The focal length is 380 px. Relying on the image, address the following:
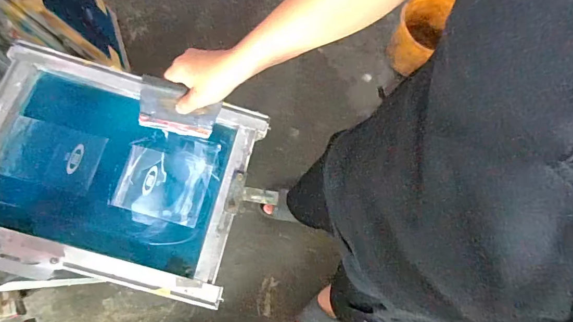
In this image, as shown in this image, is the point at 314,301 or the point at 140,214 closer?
the point at 140,214

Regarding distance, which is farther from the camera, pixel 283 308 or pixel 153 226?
pixel 283 308

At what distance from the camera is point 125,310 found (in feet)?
4.01

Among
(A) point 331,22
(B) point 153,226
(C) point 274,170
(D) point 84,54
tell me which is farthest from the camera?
(C) point 274,170

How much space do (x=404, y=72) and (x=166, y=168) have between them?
1152 millimetres

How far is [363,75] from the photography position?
1.59m

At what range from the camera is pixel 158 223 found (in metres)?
0.66

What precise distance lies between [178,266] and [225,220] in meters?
0.11

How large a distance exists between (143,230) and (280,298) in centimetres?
77.9

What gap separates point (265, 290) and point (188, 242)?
73.2cm

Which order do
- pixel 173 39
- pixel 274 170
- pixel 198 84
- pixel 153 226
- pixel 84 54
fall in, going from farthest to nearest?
pixel 173 39 > pixel 274 170 > pixel 84 54 > pixel 153 226 > pixel 198 84

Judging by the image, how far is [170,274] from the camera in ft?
2.04

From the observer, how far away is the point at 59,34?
1119 millimetres

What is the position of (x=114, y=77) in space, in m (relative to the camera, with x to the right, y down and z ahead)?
(-0.336, -0.163, 0.718)

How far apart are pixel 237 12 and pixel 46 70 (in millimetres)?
1101

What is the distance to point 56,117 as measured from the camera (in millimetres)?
701

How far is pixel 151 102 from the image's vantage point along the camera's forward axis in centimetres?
56.8

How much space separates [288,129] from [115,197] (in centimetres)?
91.7

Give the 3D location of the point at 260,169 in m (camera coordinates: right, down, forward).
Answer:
(-0.101, 0.034, 1.416)

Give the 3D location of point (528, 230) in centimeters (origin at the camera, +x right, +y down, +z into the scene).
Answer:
(15.2, 4.4, 24.9)

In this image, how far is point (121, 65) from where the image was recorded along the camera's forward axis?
1.32 meters

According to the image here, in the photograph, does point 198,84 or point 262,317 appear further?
point 262,317

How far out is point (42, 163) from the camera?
2.187 feet
